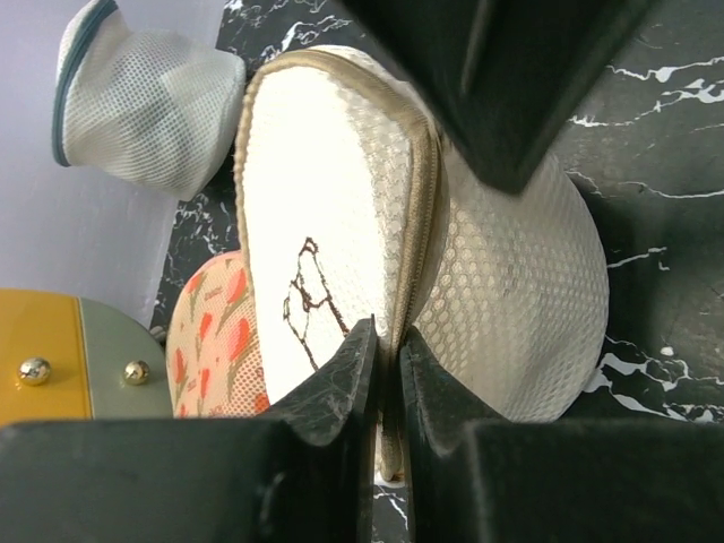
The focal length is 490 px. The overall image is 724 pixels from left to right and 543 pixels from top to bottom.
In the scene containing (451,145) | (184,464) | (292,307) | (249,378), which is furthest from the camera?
(249,378)

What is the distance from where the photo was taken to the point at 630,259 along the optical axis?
207 mm

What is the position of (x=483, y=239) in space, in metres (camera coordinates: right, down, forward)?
(0.036, -0.010, 0.143)

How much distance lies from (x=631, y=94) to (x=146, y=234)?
55.7 centimetres

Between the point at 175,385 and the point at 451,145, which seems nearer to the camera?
the point at 451,145

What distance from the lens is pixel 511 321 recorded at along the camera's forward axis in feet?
0.50

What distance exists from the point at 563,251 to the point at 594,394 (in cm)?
8.0

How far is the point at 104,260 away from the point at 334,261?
20.87 inches

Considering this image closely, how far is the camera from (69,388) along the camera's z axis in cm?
42.2

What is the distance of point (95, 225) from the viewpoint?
0.58 m

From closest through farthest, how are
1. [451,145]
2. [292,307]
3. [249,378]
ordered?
[451,145] < [292,307] < [249,378]

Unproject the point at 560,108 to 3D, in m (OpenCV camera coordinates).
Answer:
(0.042, -0.035, 0.101)

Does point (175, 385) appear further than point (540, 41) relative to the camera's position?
Yes

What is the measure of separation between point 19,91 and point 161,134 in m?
0.21

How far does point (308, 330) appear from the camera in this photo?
0.571 feet

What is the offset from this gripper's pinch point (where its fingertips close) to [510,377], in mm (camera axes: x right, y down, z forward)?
(41, 15, 10)

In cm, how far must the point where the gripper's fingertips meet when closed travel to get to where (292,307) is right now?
4.9

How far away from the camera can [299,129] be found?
16.7 cm

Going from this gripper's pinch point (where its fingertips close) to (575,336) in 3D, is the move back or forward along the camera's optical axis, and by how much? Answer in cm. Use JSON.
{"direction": "forward", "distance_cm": 3.0}

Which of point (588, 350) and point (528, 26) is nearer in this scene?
point (528, 26)

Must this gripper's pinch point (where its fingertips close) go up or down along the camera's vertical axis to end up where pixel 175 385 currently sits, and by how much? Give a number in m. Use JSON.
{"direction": "down", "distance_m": 0.076}

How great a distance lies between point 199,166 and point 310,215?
0.33m

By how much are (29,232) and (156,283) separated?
139 mm

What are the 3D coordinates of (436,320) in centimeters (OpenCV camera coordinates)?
(2.1, 1.4, 13.8)

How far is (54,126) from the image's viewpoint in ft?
1.36

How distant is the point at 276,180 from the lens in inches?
7.21

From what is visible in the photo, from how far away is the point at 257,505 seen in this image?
0.04 meters
